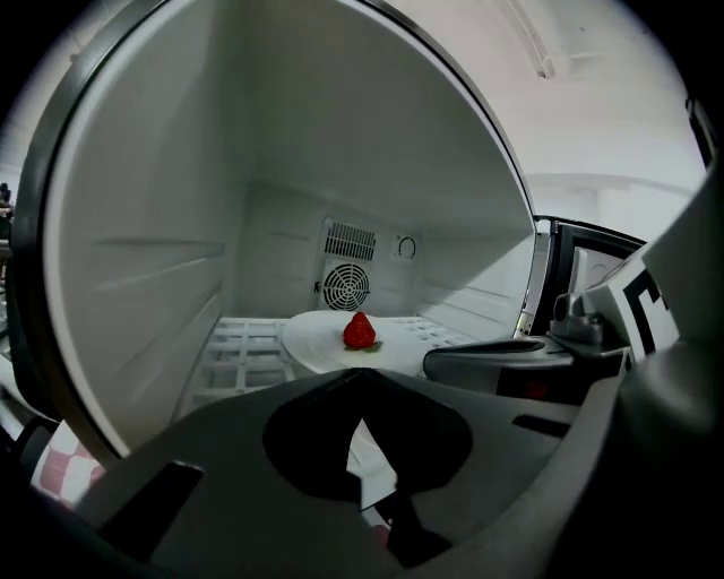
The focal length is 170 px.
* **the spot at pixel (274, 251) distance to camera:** 0.206 meters
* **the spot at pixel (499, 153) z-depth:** 0.082 meters
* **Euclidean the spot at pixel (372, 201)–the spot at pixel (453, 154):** 0.138 meters
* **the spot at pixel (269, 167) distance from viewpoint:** 0.152 meters
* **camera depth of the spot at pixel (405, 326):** 0.278 meters
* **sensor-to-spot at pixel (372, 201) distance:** 0.225 meters
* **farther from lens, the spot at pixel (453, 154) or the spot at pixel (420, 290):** the spot at pixel (420, 290)
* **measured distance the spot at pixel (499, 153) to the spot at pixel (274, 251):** 0.250 meters
